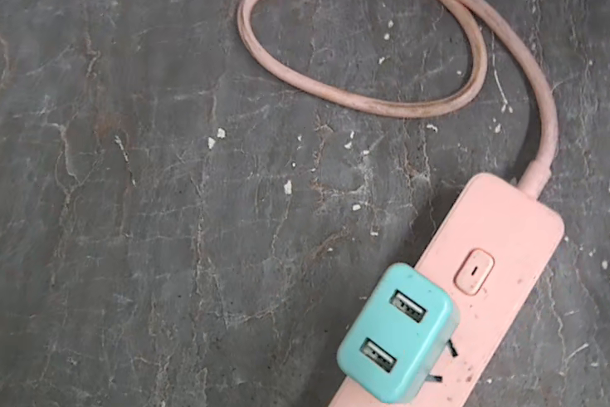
To pick up the teal plug cube, how wide is it across?
~0.030 meters.
